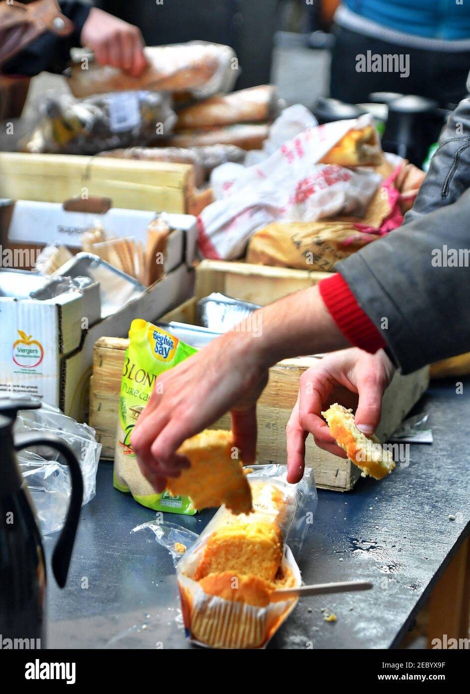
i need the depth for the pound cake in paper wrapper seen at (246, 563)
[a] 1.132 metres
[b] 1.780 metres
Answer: [a]
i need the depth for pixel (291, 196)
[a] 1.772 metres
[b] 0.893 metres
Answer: [a]
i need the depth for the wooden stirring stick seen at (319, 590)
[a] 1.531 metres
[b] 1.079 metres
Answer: [b]
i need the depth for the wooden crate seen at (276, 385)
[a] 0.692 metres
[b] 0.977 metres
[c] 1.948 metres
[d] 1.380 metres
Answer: [d]
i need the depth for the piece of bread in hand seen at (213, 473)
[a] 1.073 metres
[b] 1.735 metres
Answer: [a]
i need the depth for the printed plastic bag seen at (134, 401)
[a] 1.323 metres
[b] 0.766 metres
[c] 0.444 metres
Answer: [a]
